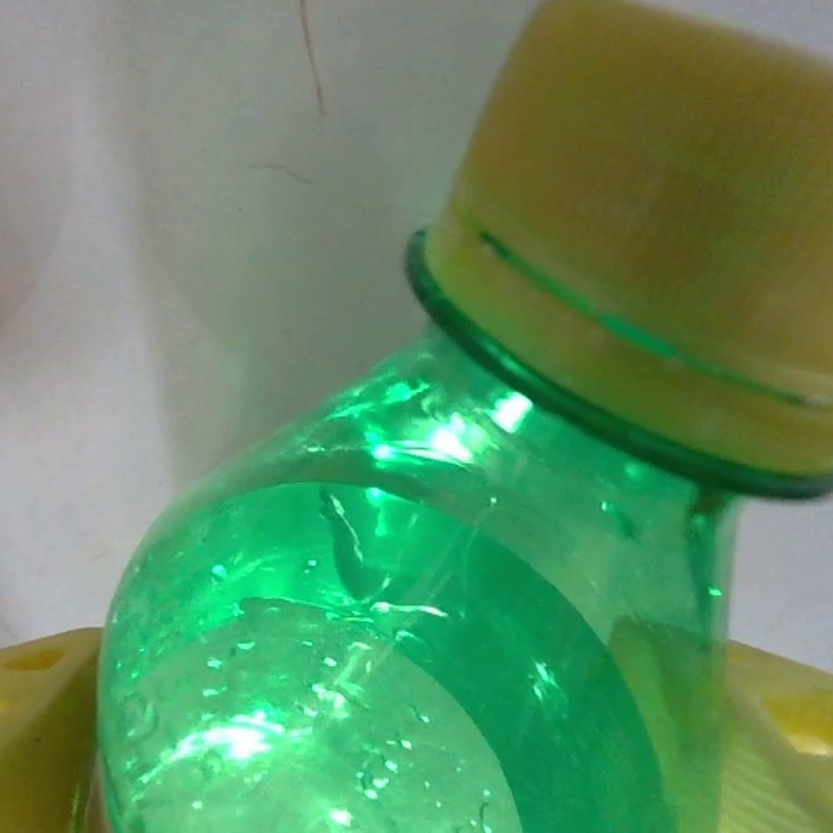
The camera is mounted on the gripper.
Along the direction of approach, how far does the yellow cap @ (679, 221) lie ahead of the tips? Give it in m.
0.022
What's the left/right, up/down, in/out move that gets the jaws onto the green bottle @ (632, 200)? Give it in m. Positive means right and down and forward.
[+0.034, -0.058, +0.023]
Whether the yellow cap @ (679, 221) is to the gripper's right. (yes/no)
yes
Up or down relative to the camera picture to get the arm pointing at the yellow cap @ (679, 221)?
up
